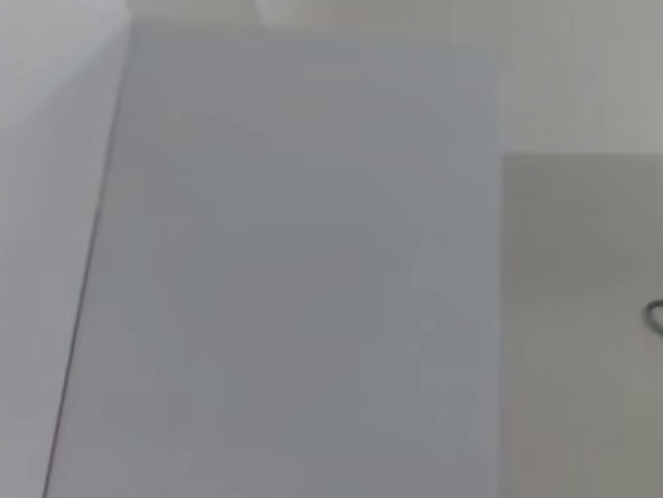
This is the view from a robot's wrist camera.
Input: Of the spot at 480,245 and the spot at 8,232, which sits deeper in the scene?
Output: The spot at 480,245.
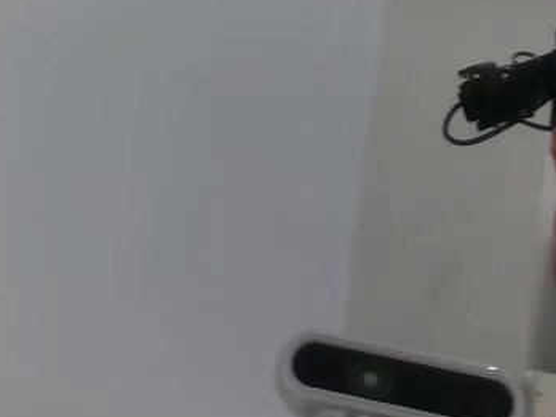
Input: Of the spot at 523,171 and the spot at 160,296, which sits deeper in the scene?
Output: The spot at 523,171.
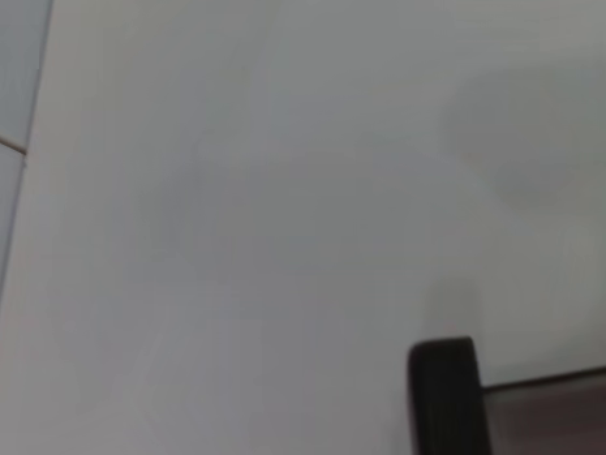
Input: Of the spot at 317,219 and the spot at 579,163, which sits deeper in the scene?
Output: The spot at 317,219.
